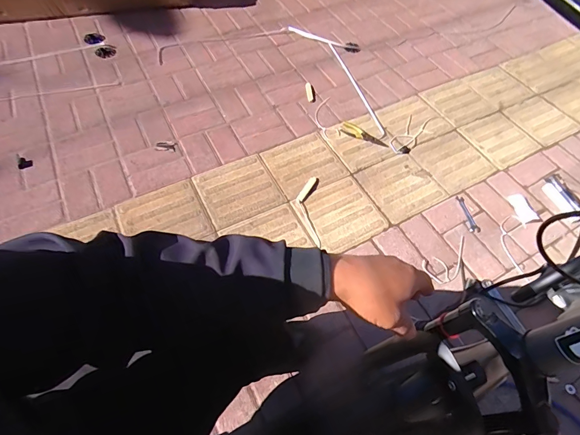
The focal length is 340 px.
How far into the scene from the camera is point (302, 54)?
1.552m

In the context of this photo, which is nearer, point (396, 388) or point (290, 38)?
point (396, 388)

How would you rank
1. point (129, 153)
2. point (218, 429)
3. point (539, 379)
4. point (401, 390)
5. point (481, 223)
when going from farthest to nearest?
point (129, 153), point (481, 223), point (218, 429), point (401, 390), point (539, 379)

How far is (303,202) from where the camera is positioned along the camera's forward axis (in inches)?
44.88

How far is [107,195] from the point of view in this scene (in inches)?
49.46

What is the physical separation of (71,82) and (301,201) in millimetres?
1137

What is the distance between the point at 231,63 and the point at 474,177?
3.744 feet

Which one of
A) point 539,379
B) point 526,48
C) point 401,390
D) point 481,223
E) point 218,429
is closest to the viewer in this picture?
point 539,379

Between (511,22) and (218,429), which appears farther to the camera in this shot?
(511,22)

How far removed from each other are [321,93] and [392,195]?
57.2 cm

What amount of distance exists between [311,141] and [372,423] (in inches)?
40.54

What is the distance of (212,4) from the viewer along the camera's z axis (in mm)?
2042

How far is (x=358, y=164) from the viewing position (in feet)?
3.946

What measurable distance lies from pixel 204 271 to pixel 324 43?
155.5cm

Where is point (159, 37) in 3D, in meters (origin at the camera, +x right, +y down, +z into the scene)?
(-0.672, -0.942, 1.867)

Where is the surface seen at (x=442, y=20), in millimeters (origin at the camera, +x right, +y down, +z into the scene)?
(768, -992, 1654)

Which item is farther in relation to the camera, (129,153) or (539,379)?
(129,153)

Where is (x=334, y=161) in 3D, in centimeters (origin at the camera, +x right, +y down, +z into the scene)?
(16.3, -20.1, 122.4)

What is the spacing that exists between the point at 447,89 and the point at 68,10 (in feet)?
5.983

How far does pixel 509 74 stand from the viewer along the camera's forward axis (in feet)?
4.607

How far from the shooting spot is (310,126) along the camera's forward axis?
52.32 inches

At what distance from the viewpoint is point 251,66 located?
151.7 centimetres

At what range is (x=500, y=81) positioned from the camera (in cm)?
139.2
